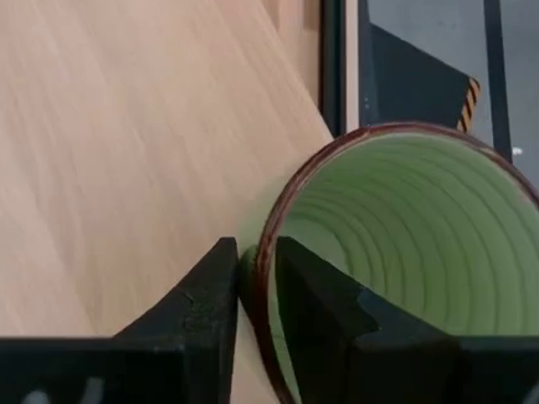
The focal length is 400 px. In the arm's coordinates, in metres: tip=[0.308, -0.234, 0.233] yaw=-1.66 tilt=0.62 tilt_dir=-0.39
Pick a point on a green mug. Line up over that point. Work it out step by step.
Green mug: at (407, 204)
Spot straight below the gripper: (203, 262)
Offset right in the image ≈ 0.056 m
Offset up in the image ≈ 0.017 m
Image right, in the arm's axes = (cos(yaw), sin(yaw)) = (cos(-1.66), sin(-1.66)) = (-0.089, -0.996)
Image up, in the arm's axes = (-sin(yaw), cos(yaw)) = (0.996, -0.089)
Move = offset right × image right + offset up × image up = 0.056 × (-0.089, -0.996) + 0.017 × (0.996, -0.089) = (0.012, -0.057) m
New position = tip + move = (0.308, -0.234) + (0.012, -0.057) = (0.320, -0.291) m
Length of the move = √(0.012² + (-0.057)²) = 0.058 m
Already lined up (within 0.02 m)? 0.058 ≥ 0.02, so no
